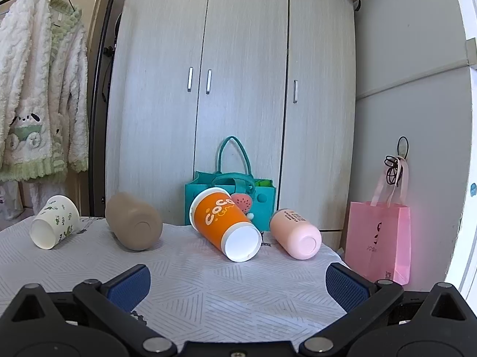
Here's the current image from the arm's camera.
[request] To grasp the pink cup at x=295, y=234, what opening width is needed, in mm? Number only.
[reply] 57
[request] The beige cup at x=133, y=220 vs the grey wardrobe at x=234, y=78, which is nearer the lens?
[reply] beige cup
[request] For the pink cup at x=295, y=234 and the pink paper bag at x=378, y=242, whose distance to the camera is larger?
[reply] pink paper bag
